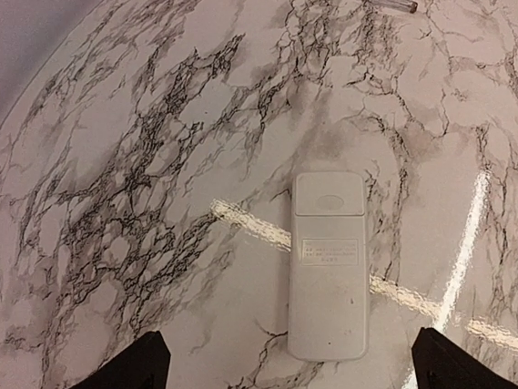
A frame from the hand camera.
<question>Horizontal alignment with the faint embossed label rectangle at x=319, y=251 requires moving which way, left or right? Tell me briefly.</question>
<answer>right</answer>
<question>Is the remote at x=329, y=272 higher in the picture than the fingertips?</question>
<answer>Yes.</answer>
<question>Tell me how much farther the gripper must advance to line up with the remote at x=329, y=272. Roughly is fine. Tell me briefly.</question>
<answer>About 4 in.</answer>
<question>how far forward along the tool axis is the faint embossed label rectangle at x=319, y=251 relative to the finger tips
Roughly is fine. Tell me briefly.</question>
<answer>The faint embossed label rectangle at x=319, y=251: 4 in.</answer>
